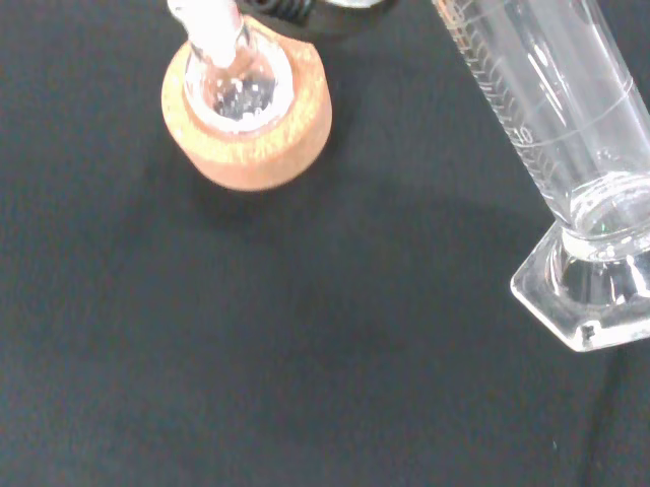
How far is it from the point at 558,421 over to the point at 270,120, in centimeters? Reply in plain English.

Straight-line distance, the point at 558,421 to the point at 270,120: 18.1 cm.

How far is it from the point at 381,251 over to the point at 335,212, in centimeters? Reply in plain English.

Straight-line distance, the point at 381,251 to the point at 335,212: 3.0 cm.

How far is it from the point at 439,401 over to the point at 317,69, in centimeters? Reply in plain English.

Straight-line distance, the point at 439,401 to the point at 317,69: 16.2 cm.

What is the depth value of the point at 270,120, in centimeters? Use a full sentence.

The depth of the point at 270,120 is 28.7 cm.

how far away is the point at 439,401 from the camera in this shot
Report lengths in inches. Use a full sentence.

The point at 439,401 appears at a camera distance of 10.5 in.

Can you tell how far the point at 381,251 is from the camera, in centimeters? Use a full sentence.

The point at 381,251 is at a depth of 29.2 cm.

